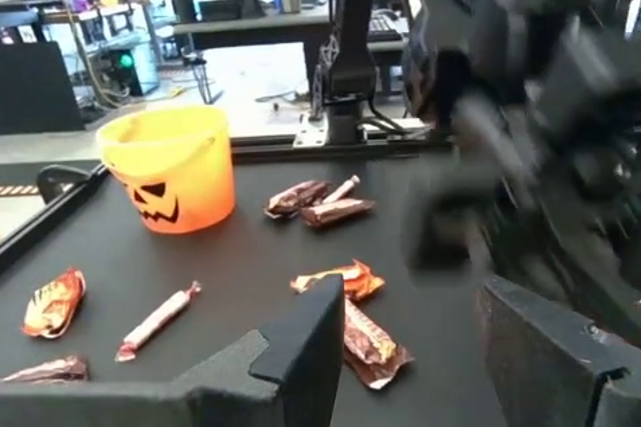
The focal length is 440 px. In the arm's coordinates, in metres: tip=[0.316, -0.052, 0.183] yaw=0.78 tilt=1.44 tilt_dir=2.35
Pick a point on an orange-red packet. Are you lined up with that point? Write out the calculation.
Orange-red packet: pixel (57, 300)
Spot straight below the gripper: below the image
Gap right in the image ≈ -0.294 m
Gap up in the image ≈ 0.222 m
Image right, in the arm's axes = (cos(yaw), sin(yaw)) = (cos(0.78), sin(0.78)) = (0.711, 0.703)
Image up, in the arm's axes = (-sin(yaw), cos(yaw)) = (-0.703, 0.711)
Move = gap right × image right + gap up × image up = -0.294 × (0.711, 0.703) + 0.222 × (-0.703, 0.711) = (-0.365, -0.049) m
New position = tip + move = (0.316, -0.052) + (-0.365, -0.049) = (-0.049, -0.101) m
Length of the move = √((-0.365)² + (-0.049)²) = 0.368 m
Lined up (within 0.02 m)? 0.368 ≥ 0.02, so no
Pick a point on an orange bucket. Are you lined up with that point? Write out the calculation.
Orange bucket: pixel (164, 145)
Spot straight below the gripper: below the image
Gap right in the image ≈ -0.222 m
Gap up in the image ≈ 0.343 m
Image right, in the arm's axes = (cos(yaw), sin(yaw)) = (cos(0.78), sin(0.78)) = (0.711, 0.703)
Image up, in the arm's axes = (-sin(yaw), cos(yaw)) = (-0.703, 0.711)
Move = gap right × image right + gap up × image up = -0.222 × (0.711, 0.703) + 0.343 × (-0.703, 0.711) = (-0.399, 0.088) m
New position = tip + move = (0.316, -0.052) + (-0.399, 0.088) = (-0.083, 0.036) m
Length of the move = √((-0.399)² + 0.088²) = 0.409 m
Lined up (within 0.02 m)? 0.409 ≥ 0.02, so no
